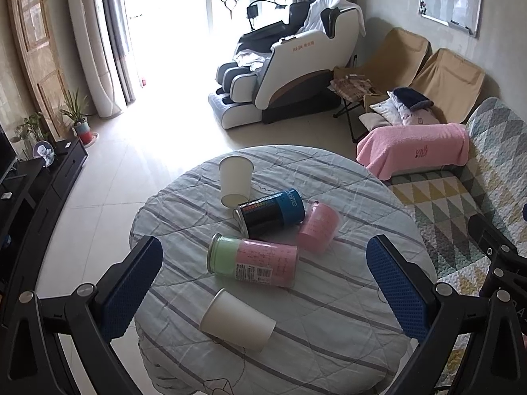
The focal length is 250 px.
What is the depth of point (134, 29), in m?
2.48
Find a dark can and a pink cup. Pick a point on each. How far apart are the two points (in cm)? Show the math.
Dark can: pixel (280, 210), depth ≈ 41.3 cm
Pink cup: pixel (320, 224), depth ≈ 38.8 cm
Difference in the image plane ≈ 6.8 cm
Depth difference = 41.3 − 38.8 = 2.5 cm
Distance = √(difference in the image plane² + depth difference²) = √(6.8² + 2.5²) = 7.2 cm
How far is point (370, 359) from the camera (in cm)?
25.1
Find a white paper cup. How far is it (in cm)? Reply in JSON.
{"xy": [229, 319], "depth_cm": 26.8}
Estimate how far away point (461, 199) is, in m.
0.89
